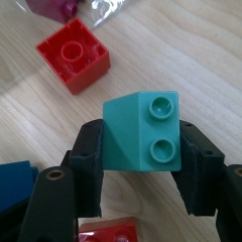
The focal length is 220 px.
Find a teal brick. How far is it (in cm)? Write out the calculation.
Location: (141, 133)
Edge pixels: (141, 92), (141, 171)
Apparent size = 171 - 92 = 79 px
Real size ≈ 2.7 cm
Distance from the camera = focal length * real size / apparent size = 220 * 2.7 / 79 = 7.5 cm
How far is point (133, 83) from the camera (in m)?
0.14
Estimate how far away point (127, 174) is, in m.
0.13
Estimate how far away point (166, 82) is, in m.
0.14
